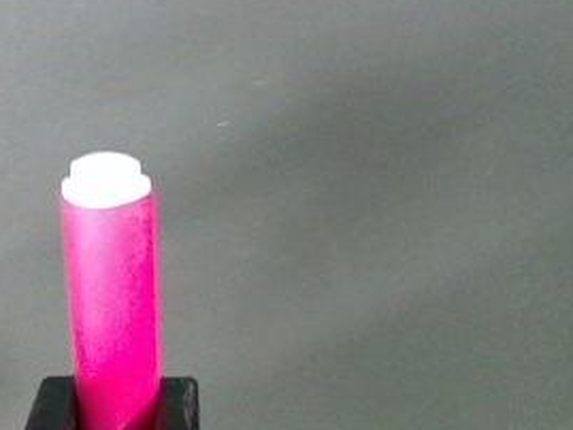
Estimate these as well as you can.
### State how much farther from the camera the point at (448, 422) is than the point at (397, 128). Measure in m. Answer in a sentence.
My estimate is 0.078 m.

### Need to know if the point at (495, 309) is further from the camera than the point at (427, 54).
Yes

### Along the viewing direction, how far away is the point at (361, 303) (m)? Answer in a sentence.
I'd say 0.464 m.

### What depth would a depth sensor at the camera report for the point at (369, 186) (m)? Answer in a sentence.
It's about 0.438 m away.

